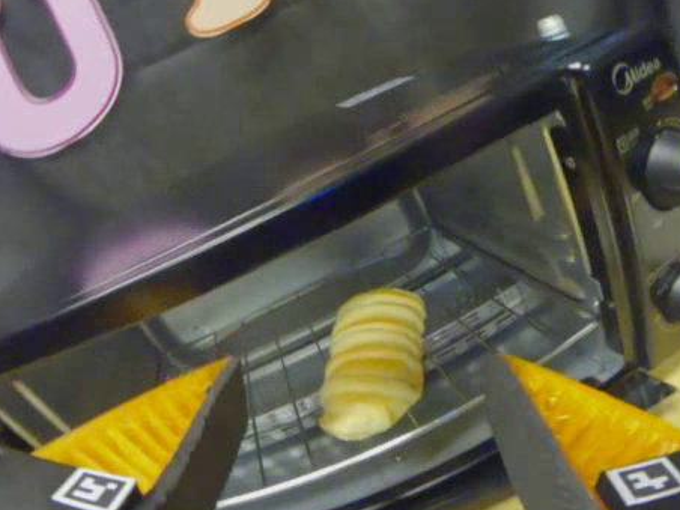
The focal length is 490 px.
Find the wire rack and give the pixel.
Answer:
(300, 390)

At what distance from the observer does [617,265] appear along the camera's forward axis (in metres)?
0.18

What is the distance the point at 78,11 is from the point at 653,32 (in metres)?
0.67

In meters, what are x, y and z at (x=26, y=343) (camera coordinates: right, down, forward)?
(-0.107, 0.040, 0.143)

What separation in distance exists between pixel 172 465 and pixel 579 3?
0.86 m

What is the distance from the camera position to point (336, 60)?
0.61 m

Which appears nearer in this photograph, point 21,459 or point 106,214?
point 21,459

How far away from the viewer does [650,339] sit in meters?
0.19

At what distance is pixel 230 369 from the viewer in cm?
14.5

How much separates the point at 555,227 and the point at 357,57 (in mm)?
507

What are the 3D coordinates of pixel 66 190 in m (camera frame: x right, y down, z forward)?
(-0.390, -0.088, 0.620)

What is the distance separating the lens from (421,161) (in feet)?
0.48

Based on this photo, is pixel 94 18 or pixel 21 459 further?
pixel 94 18

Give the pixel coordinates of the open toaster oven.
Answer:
[450, 212]

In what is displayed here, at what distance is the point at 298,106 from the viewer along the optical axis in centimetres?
62.9

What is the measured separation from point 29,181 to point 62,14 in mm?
275

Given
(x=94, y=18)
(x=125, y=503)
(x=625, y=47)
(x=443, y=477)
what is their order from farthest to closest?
(x=94, y=18) → (x=443, y=477) → (x=625, y=47) → (x=125, y=503)

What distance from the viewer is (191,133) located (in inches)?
24.38

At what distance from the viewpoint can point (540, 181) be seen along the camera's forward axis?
0.658 feet
